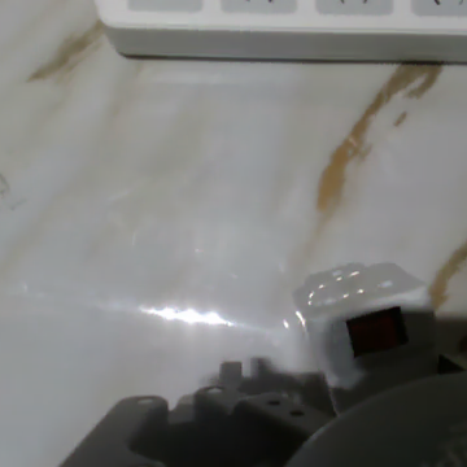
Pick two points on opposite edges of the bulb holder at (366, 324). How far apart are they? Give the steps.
Real size ~ 4.3 cm
Edges: (313, 348), (430, 302)
Size in the image = sqrt((430 - 313)**2 + (348 - 302)**2) = 126 px
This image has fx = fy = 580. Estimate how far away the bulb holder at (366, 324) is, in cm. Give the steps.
Distance from the camera = focal length * real size / size in the image = 580 * 4.3 / 126 = 19.8 cm
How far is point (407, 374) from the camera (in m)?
0.200
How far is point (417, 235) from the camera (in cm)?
27.5
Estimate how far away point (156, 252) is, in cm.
27.9
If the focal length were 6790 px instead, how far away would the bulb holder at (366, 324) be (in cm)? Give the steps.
Distance from the camera = focal length * real size / size in the image = 6790 * 4.3 / 126 = 231.7 cm
